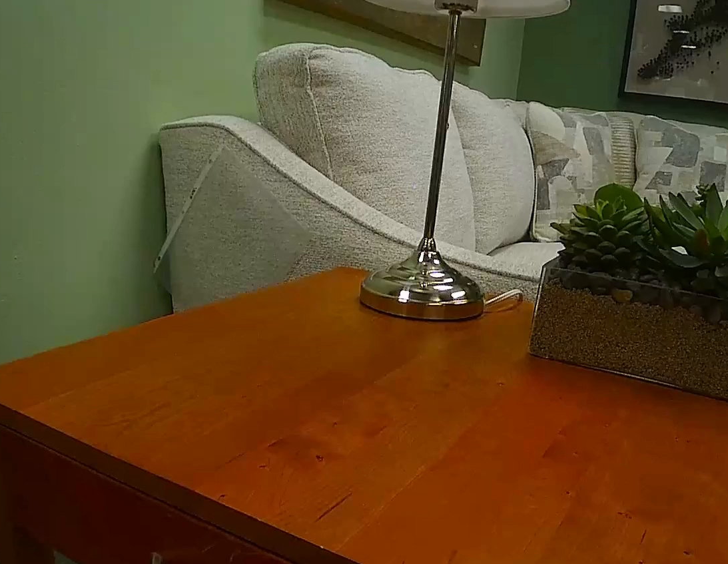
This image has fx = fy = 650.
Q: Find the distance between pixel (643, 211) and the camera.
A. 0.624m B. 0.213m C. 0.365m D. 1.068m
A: A
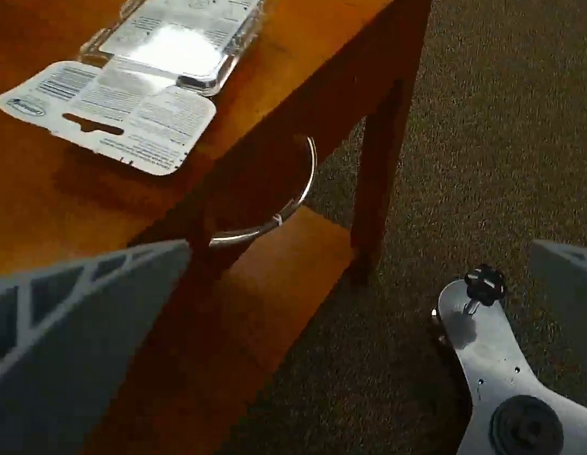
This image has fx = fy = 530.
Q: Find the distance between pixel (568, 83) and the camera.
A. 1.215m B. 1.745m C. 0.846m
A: A
